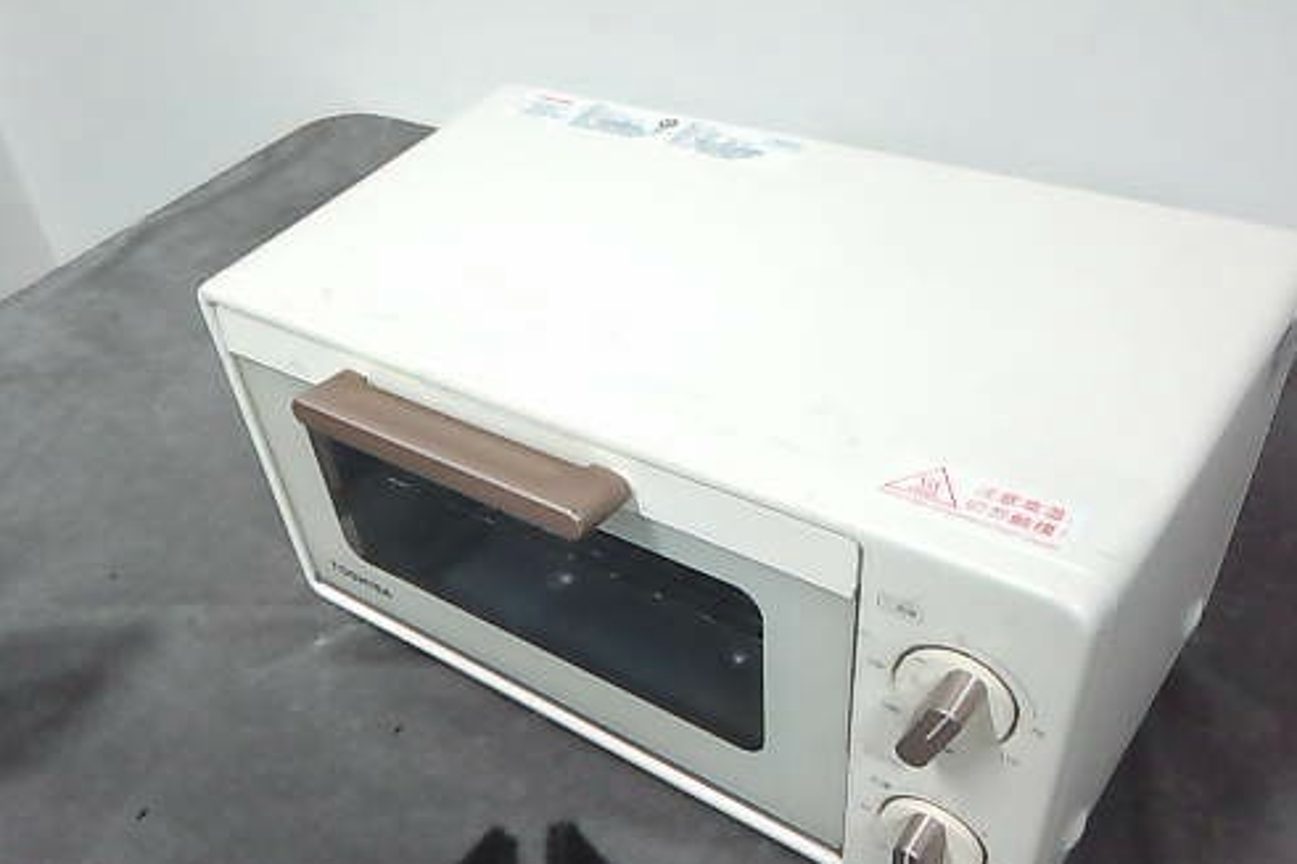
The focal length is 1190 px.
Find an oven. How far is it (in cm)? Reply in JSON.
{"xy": [767, 453], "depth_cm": 35.9}
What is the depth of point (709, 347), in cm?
40.3
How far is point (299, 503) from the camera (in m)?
0.57
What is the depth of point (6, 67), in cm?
136.3
